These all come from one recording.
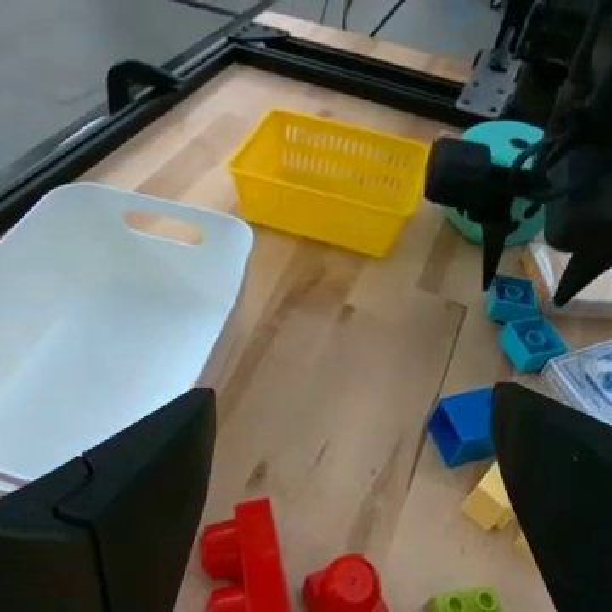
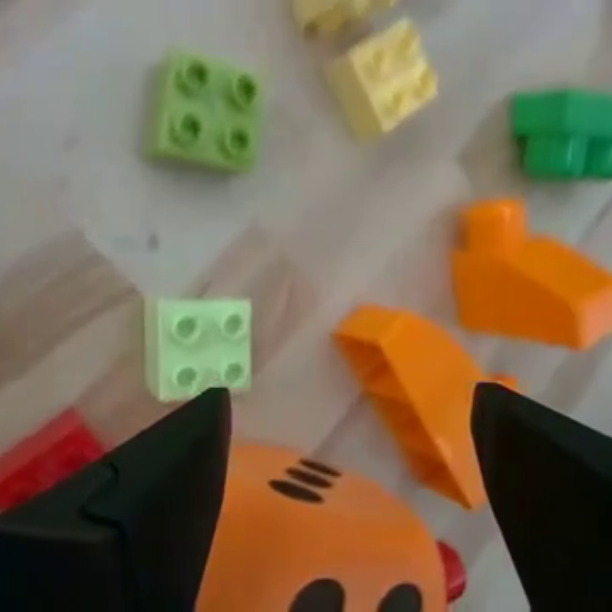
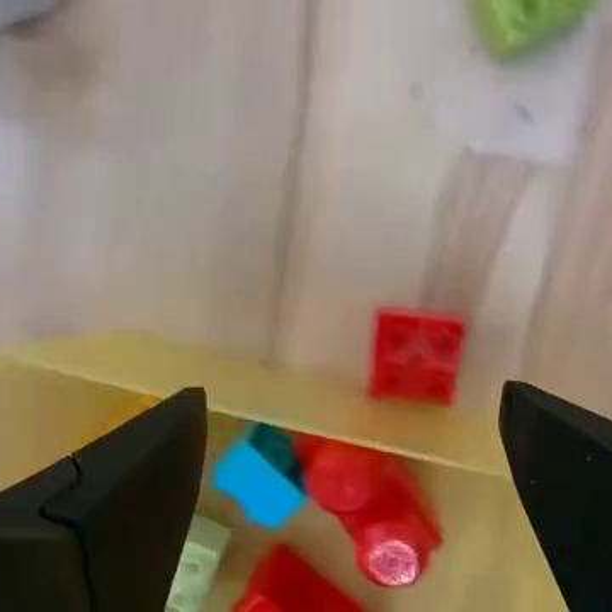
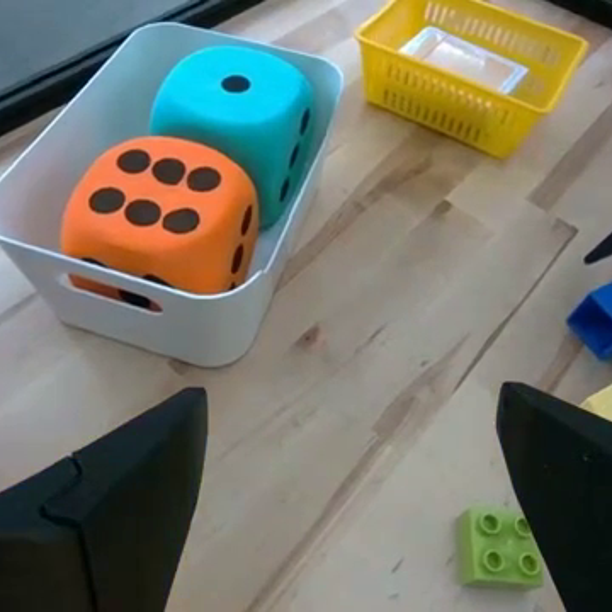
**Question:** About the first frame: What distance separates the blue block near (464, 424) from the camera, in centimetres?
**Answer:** 32.2 cm

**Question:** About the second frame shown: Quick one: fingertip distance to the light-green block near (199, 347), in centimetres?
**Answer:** 8.3 cm

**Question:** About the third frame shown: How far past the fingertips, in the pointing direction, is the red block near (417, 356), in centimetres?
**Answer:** 9.3 cm

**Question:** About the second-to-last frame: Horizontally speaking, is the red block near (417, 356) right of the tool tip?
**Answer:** yes

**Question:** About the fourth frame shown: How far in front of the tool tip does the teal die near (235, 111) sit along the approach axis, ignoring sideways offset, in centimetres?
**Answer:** 22.4 cm

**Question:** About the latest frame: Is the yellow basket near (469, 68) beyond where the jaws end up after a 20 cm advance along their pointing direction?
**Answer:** yes

